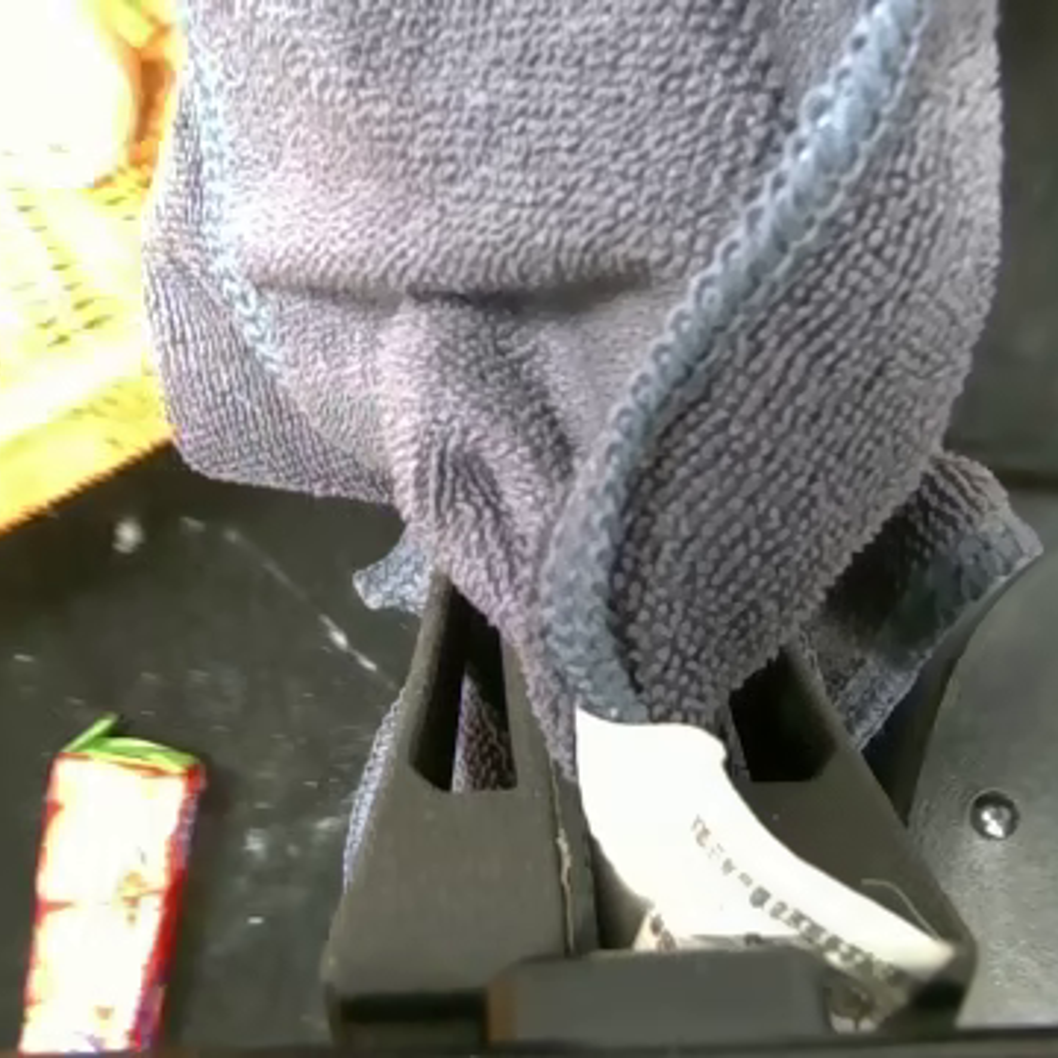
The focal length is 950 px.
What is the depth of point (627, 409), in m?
0.065
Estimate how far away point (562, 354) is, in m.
0.075
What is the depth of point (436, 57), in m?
0.072
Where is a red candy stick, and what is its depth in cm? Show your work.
Position in the image: (113, 900)
Edge pixels: (36, 881), (182, 902)
Span in the image = √((182 − 36)² + (902 − 881)²) = 148 px
True span ≈ 3.3 cm
Depth = focal length × true span ÷ span in the image = 950 × 3.3 ÷ 148 = 21.2 cm
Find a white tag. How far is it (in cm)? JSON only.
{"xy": [736, 853], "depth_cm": 6.8}
